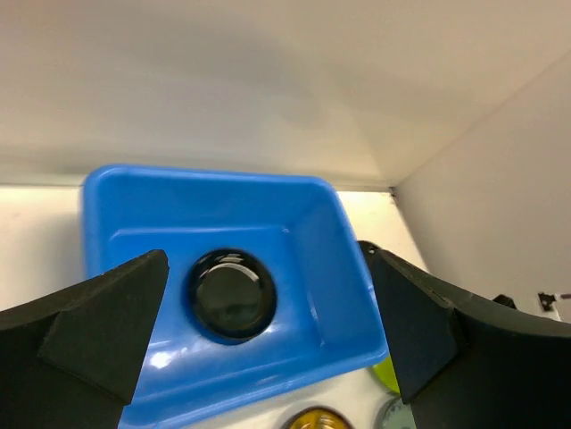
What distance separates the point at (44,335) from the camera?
About 0.072 m.

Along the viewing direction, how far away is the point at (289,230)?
0.673 m, roughly.

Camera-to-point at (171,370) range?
About 0.460 m from the camera.

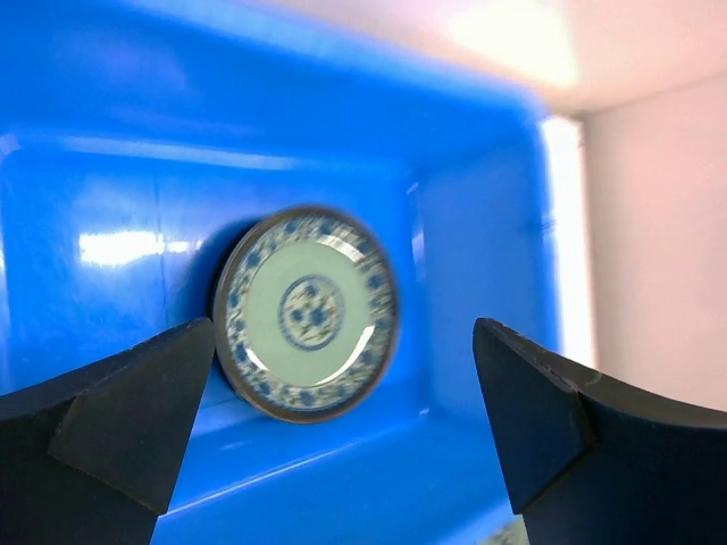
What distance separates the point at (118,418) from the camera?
About 0.090 m.

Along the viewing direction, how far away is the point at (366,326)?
0.346 m, roughly.

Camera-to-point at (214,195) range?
About 0.306 m from the camera.

